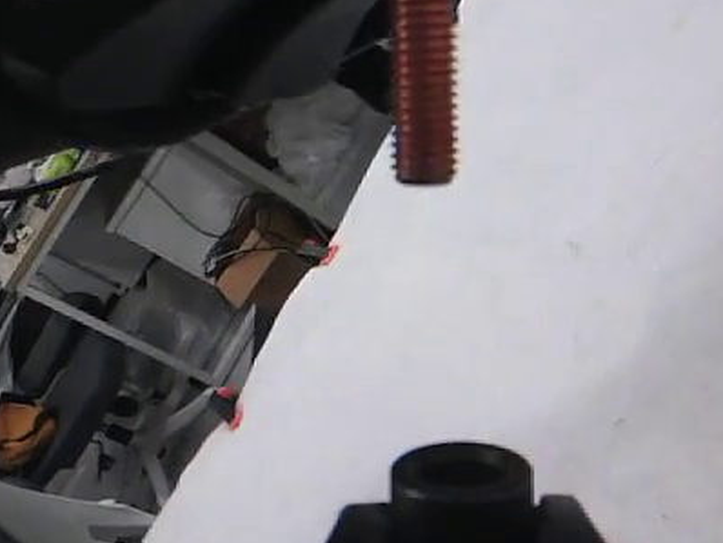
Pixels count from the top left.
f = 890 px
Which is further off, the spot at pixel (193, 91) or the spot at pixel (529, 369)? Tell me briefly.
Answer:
The spot at pixel (529, 369) is further.
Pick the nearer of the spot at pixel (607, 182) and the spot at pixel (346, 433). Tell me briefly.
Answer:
I'd say the spot at pixel (607, 182).
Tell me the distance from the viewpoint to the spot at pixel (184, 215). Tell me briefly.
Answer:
Somewhere near 99.1 inches.
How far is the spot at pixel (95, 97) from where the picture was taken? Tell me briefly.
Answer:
I'd estimate 6.1 inches.
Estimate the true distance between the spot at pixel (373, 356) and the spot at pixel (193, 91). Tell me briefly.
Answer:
Close to 16.7 inches.
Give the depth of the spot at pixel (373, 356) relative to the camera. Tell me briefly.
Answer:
About 22.7 inches from the camera.
